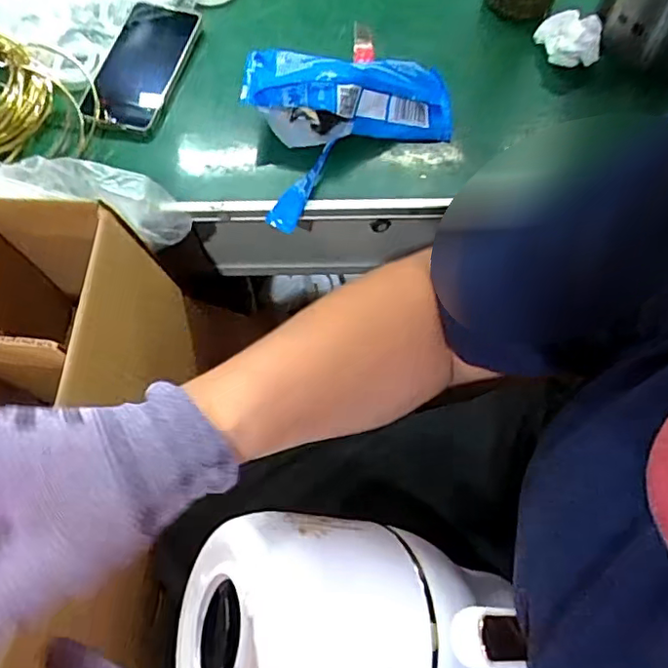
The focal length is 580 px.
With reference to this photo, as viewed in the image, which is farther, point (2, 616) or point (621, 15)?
point (621, 15)

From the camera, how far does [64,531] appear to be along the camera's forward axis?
208 millimetres

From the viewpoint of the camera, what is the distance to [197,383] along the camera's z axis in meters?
0.286

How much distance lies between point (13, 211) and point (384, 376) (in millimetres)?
330

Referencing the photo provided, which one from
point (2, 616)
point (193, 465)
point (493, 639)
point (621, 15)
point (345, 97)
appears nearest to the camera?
point (2, 616)

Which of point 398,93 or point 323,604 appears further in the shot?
point 398,93

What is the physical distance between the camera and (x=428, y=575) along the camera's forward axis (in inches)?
14.79

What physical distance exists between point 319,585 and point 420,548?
3.51 inches

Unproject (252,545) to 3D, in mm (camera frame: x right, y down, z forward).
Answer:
(-47, 122, 336)

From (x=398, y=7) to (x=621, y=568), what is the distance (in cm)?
60.6

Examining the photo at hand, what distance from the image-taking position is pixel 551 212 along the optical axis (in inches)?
13.59

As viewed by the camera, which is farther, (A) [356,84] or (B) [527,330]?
(A) [356,84]

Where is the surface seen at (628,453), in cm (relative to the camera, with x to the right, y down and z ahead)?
(12.5, 5.1, 25.0)

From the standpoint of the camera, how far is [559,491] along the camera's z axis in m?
0.292

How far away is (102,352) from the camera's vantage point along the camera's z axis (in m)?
0.450

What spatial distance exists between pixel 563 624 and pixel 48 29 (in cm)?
70.1

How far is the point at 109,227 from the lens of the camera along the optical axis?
0.434 metres

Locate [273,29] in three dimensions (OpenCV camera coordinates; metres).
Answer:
(-0.068, -0.340, 0.645)

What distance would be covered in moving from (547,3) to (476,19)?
0.072 metres

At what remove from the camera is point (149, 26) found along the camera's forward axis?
1.983ft

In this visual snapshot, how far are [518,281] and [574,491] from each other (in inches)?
5.46

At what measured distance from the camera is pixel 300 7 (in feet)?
2.153

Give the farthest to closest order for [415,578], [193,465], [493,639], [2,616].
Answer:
[415,578], [493,639], [193,465], [2,616]
